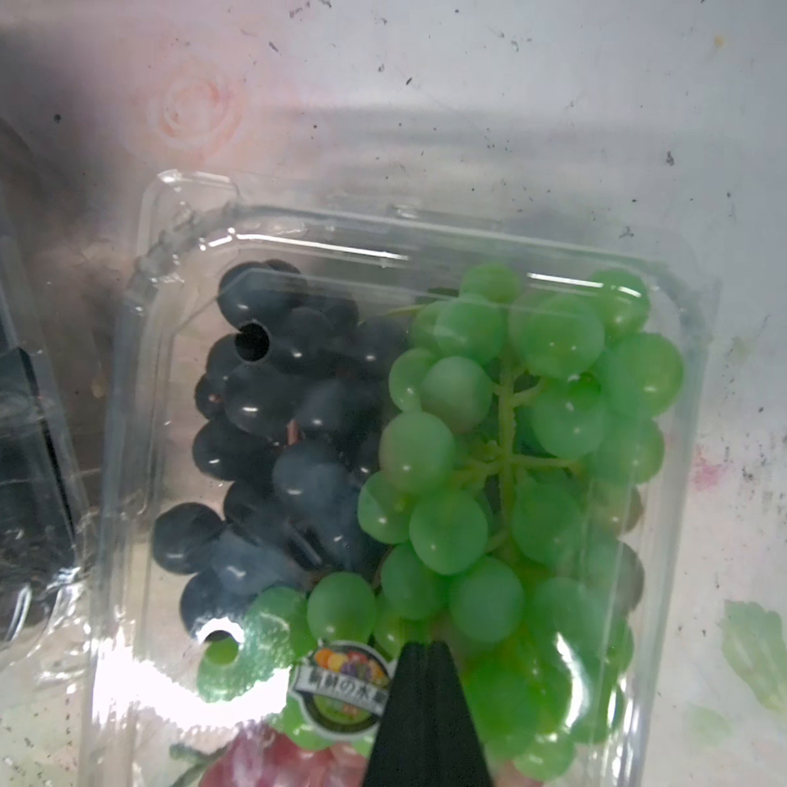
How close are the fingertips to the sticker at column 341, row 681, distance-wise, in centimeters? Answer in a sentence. That's about 1.8 cm.
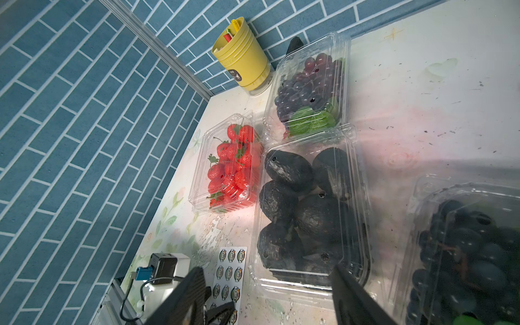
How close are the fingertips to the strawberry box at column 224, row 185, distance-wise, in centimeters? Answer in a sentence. That's about 27.4 cm.
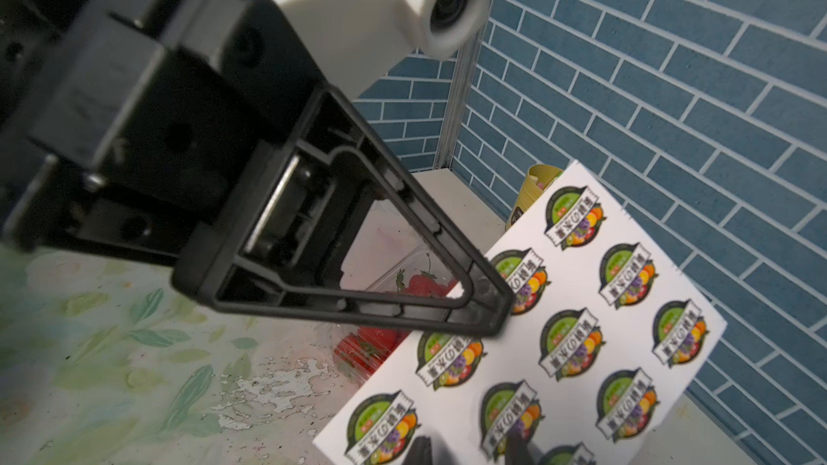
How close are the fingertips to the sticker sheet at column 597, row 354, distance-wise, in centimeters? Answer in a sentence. That's about 5.1 cm.
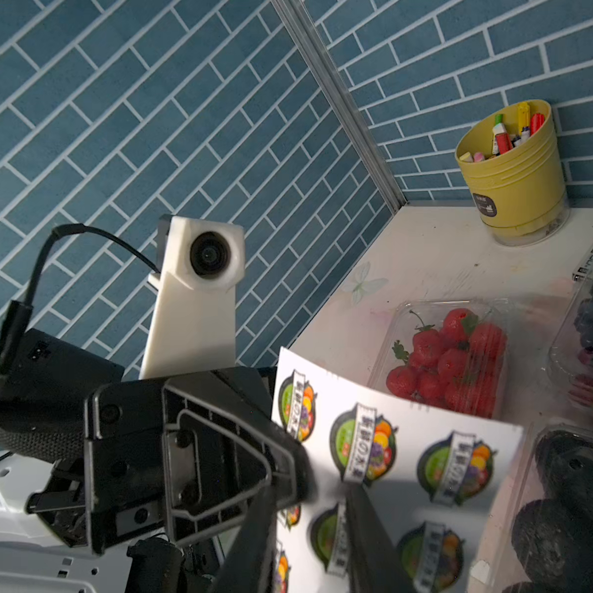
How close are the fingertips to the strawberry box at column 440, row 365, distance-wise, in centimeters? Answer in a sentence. That's about 35.8 cm.
